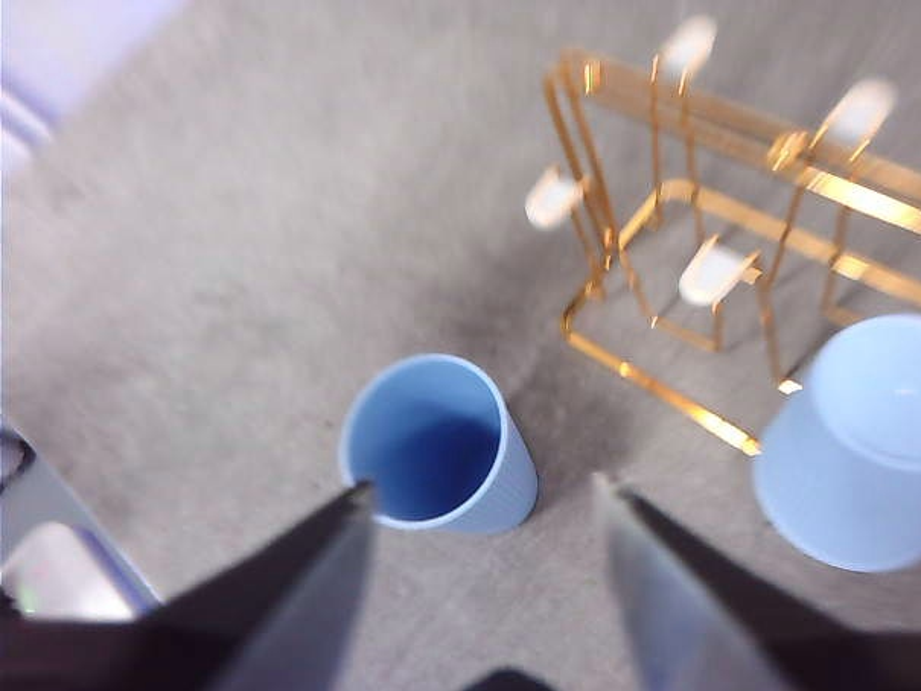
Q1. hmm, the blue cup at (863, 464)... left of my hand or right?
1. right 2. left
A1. 1

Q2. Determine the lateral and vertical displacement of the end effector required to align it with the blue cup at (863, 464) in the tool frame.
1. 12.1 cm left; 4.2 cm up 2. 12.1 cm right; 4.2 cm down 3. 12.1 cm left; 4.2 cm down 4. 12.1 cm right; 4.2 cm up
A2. 2

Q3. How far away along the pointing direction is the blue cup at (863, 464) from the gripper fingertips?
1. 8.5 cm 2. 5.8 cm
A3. 1

